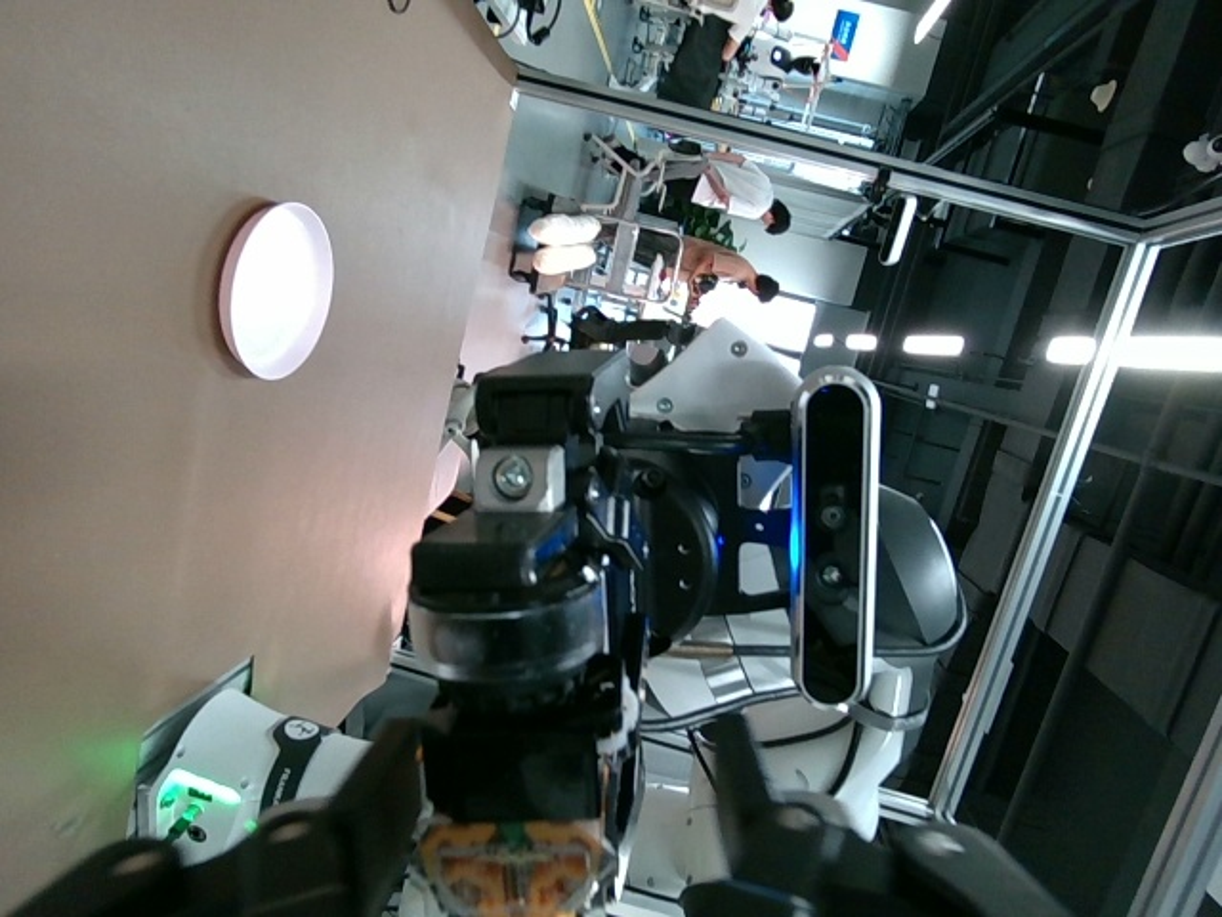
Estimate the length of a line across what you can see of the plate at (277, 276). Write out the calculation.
True size ≈ 18.3 cm
Edge pixels: (276, 205), (276, 379)
Size in the image = 379 - 205 = 174 px
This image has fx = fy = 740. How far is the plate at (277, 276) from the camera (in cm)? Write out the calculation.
Distance from the camera = focal length · true size / size in the image = 740 · 18.3 / 174 = 77.8 cm
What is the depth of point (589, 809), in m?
0.142
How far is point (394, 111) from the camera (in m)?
0.926
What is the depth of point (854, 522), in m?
0.220
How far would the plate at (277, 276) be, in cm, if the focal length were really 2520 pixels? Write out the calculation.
Distance from the camera = focal length · true size / size in the image = 2520 · 18.3 / 174 = 265.0 cm
